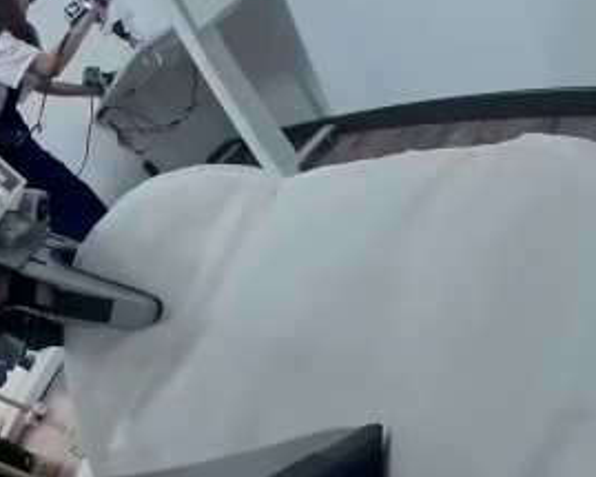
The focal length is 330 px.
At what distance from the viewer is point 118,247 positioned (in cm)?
27.8

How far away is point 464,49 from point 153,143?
200.7 centimetres

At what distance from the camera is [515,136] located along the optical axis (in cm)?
93.7

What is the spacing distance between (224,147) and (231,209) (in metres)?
2.44

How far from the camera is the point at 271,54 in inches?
65.05

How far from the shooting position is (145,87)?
2153 mm

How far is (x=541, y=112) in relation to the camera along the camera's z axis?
0.92m

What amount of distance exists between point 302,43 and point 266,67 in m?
0.34

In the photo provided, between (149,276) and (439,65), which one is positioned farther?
(439,65)

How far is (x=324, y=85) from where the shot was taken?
1.58m

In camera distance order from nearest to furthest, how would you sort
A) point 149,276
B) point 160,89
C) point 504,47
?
1. point 149,276
2. point 504,47
3. point 160,89

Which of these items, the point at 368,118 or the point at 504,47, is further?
the point at 368,118

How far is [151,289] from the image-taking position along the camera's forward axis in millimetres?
271

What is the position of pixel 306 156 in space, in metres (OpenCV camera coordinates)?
(0.034, -0.398, 1.641)

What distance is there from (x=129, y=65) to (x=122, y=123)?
1155 mm

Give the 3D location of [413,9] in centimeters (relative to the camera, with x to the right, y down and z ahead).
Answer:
(35.3, -81.6, 101.6)

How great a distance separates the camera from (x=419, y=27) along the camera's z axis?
1049mm
